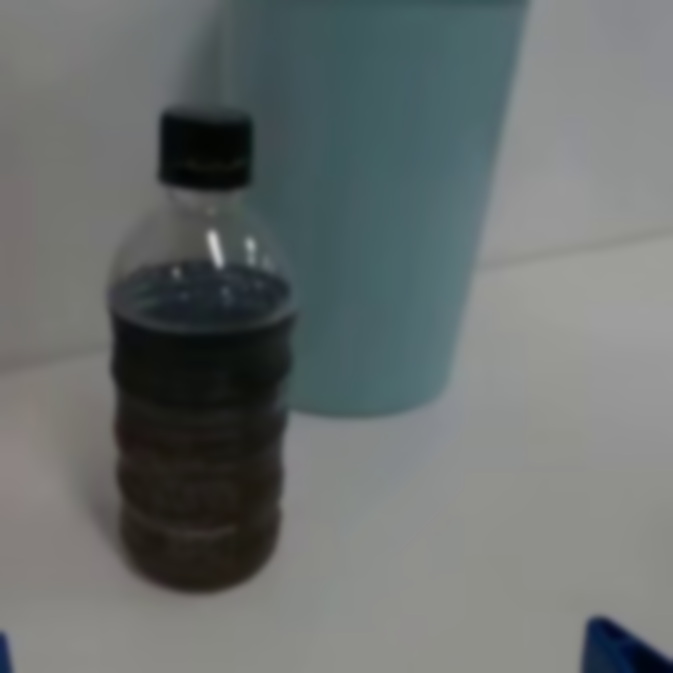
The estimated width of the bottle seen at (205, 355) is 6.4 centimetres.
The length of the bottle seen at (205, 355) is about 18.4 centimetres.
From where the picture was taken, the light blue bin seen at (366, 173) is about 37.1 centimetres away.
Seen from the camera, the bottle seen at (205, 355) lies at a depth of 25.8 centimetres.
